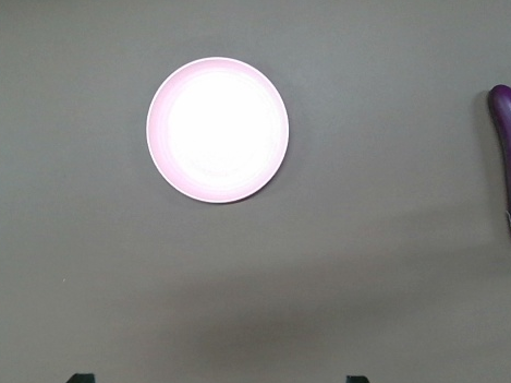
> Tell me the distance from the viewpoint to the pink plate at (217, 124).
59.8 cm.
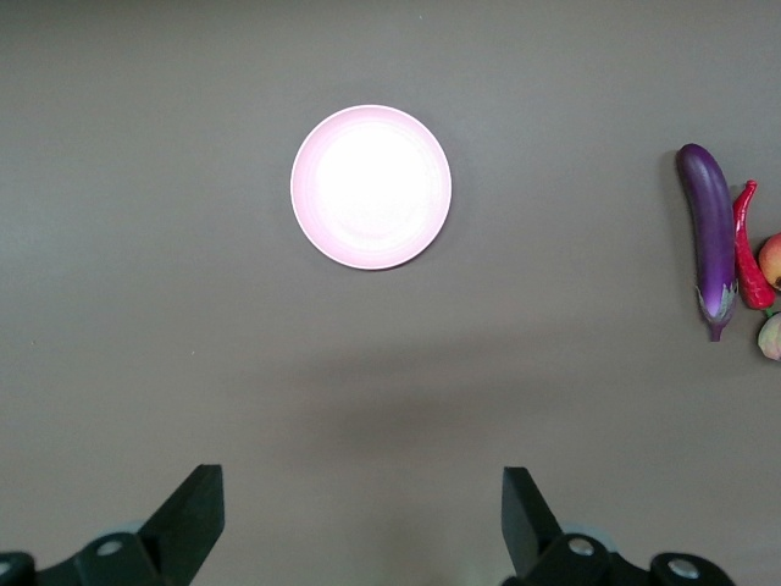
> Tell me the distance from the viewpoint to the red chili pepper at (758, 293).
57.4 cm.
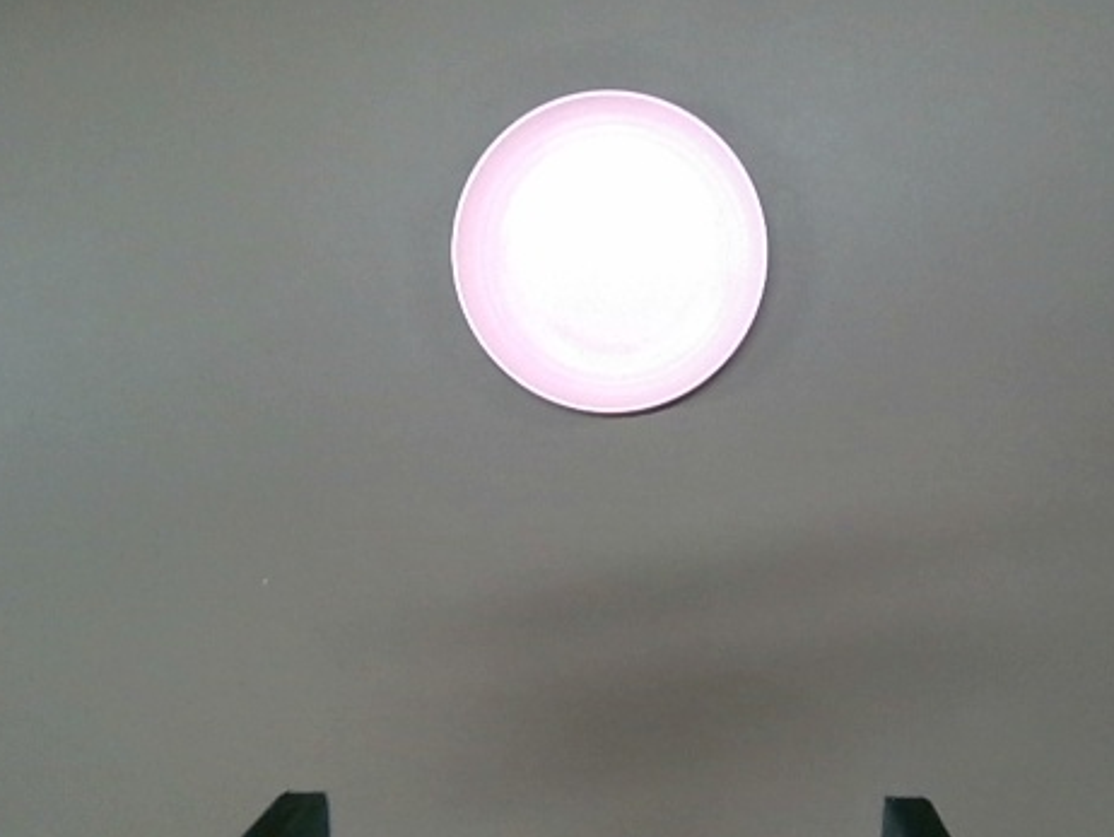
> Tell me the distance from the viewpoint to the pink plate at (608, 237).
59.6 cm.
